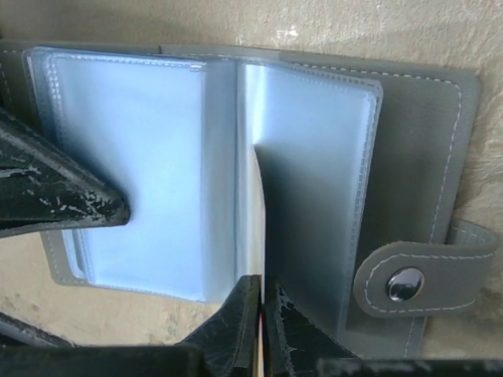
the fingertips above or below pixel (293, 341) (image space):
above
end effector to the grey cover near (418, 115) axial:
2 cm
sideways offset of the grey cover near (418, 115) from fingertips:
right by 4 cm
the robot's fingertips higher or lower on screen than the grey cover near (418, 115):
lower
